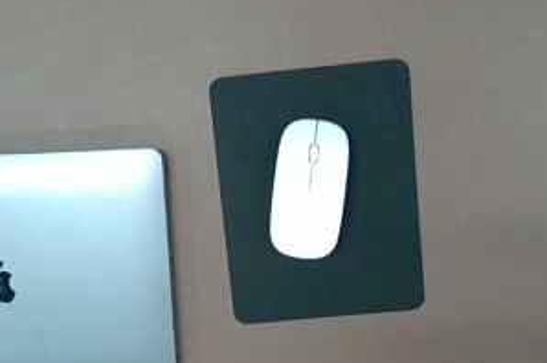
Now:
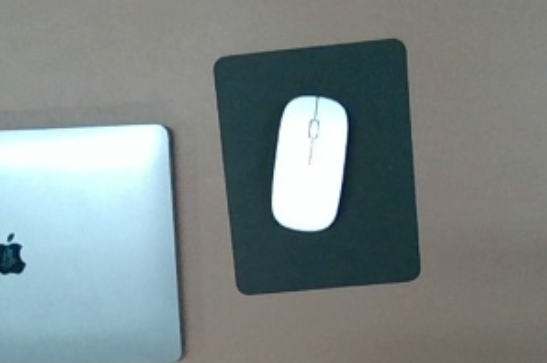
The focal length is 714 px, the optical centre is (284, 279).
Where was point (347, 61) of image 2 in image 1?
[348, 82]
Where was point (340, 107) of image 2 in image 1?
[341, 130]
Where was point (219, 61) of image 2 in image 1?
[215, 82]
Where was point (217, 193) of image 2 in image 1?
[213, 219]
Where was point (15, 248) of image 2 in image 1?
[4, 276]
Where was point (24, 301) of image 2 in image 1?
[15, 331]
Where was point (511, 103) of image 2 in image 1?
[519, 126]
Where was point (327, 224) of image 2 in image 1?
[328, 251]
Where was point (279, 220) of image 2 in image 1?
[278, 248]
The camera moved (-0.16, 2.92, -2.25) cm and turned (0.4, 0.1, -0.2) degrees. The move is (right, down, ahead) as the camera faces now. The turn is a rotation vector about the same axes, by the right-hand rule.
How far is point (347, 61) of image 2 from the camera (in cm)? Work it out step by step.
Same point in image 1: (348, 82)
Lens distortion: small
Corrected for the turn = (348, 82) rotated by (-0.4, -0.1, 0.2) degrees = (347, 88)
Shift in y = 88 − 61 = 27 px
Pixels from centre = 88 − 279 = -191 px
Depth = (focal length × move down − pixels from centre × move ahead) / shift = (714 × 2.92 − (-191) × (-2.25)) / 27 = (2084.88 − 429.75) / 27 = 1655.13 / 27 = 61.3 cm
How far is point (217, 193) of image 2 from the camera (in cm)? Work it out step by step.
Same point in image 1: (213, 219)
Lens distortion: small
Corrected for the turn = (213, 219) rotated by (-0.4, -0.1, 0.2) degrees = (212, 224)
Shift in y = 224 − 193 = 31 px
Pixels from centre = 224 − 279 = -55 px
Depth = (focal length × move down − pixels from centre × move ahead) / shift = (714 × 2.92 − (-55) × (-2.25)) / 31 = (2084.88 − 123.75) / 31 = 1961.13 / 31 = 63.3 cm
